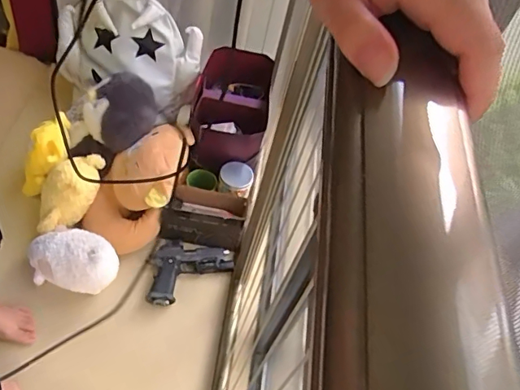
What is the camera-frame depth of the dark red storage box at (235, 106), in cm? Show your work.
Edge pixels: (238, 48), (216, 173)
Physical span parallel to the image plane ≈ 35.3 cm
Span in pixels = √((238 - 216)² + (173 - 48)²) = 127 px
Focal length ≈ 460 px
Distance = focal length · physical span / span in pixels = 460 · 35.3 / 127 = 127.9 cm
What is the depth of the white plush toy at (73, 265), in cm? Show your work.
Edge pixels: (28, 260), (119, 260)
Physical span parallel to the image plane ≈ 21.1 cm
Span in pixels = 119 - 28 = 91 px
Distance = focal length · physical span / span in pixels = 460 · 21.1 / 91 = 106.7 cm
